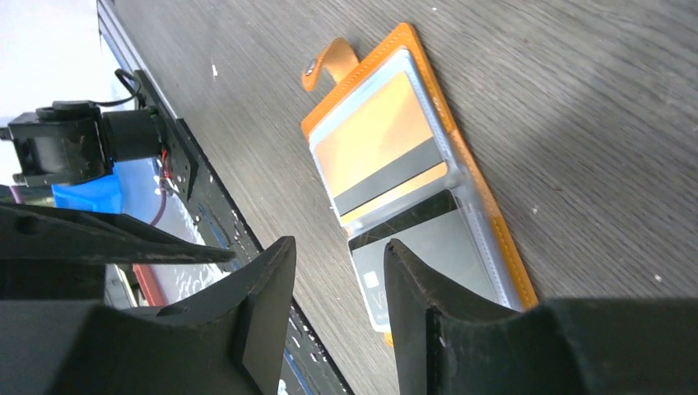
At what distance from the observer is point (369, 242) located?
8.15 inches

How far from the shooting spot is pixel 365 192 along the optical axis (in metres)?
0.202

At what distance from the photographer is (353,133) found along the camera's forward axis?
20.0 centimetres

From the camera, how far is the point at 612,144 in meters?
0.122

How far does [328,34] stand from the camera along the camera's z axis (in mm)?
210

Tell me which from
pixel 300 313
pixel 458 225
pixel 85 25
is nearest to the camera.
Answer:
pixel 458 225

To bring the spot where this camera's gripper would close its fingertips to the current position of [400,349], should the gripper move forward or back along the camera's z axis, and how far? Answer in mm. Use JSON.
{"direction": "back", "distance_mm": 51}

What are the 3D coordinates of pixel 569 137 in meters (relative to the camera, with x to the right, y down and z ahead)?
(0.083, -0.024, 0.131)

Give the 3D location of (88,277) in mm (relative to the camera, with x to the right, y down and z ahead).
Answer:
(-133, 39, 183)

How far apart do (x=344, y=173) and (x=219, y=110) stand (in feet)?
0.628

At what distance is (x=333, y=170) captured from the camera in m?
0.219

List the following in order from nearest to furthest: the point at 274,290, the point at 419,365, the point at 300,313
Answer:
the point at 419,365 → the point at 274,290 → the point at 300,313

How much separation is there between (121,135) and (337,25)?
336mm

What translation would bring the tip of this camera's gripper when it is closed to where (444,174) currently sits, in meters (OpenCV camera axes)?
(0.049, -0.031, 0.013)

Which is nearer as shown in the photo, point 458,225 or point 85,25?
point 458,225

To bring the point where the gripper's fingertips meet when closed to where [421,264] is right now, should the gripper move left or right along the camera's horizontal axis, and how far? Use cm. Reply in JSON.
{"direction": "right", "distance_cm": 2.7}

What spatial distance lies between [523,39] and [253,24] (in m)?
0.204

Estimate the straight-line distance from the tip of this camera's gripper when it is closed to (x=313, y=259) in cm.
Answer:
13.5

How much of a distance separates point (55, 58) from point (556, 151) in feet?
2.569

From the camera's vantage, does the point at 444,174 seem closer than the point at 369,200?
Yes

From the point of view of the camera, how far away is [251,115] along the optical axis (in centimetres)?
30.0

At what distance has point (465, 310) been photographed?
7.2 cm

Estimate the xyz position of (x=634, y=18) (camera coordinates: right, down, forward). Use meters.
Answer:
(0.091, -0.058, 0.110)

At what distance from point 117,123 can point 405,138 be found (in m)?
0.386

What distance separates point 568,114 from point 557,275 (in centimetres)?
6.5

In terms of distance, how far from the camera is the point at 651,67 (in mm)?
110

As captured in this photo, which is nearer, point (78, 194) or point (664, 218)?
point (664, 218)
